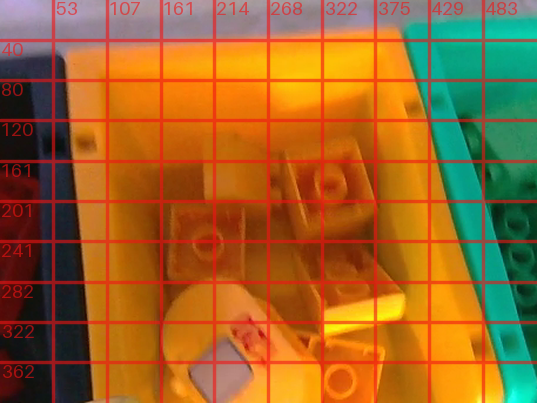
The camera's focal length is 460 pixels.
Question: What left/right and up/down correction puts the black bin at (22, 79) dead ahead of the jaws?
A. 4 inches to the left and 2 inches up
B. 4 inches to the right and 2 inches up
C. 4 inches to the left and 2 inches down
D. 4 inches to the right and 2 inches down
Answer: A.

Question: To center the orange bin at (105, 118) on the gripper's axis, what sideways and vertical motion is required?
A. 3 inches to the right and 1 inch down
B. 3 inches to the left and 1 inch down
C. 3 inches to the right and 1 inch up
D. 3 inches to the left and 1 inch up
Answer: D.

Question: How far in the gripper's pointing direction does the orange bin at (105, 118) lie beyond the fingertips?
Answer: 3 inches

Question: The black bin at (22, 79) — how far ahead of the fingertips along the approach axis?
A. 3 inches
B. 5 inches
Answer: A.

